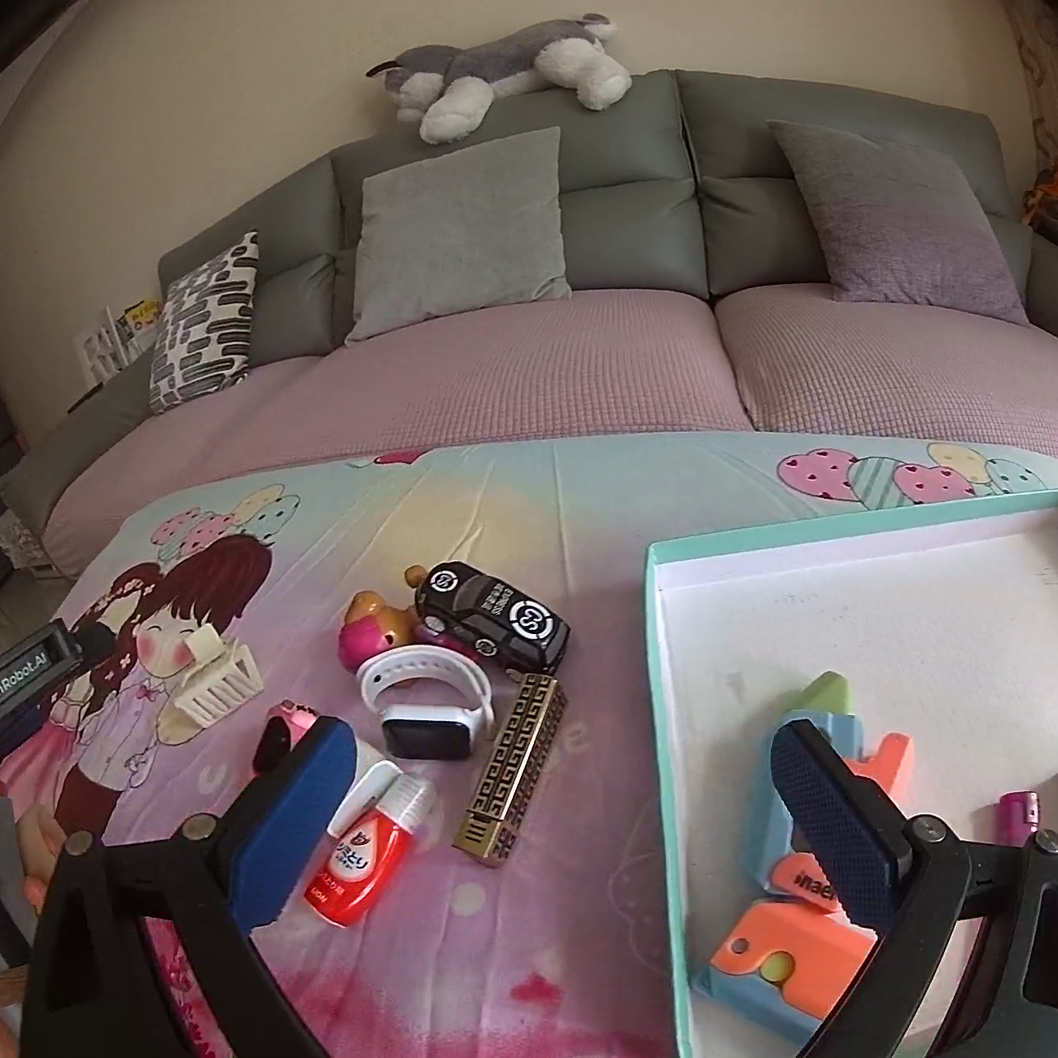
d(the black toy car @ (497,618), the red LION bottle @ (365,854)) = 113 mm
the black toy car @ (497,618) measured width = 35 mm
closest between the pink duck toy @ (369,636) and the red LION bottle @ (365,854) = the red LION bottle
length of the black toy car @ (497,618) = 73 mm
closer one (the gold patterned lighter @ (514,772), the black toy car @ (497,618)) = the gold patterned lighter
